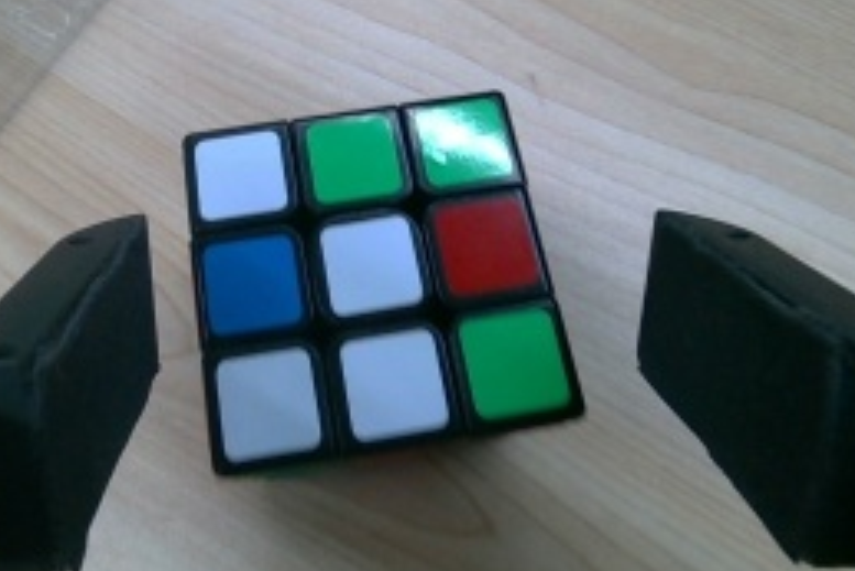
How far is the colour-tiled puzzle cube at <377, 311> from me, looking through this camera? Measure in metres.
0.110 metres

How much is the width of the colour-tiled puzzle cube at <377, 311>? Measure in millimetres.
54 millimetres

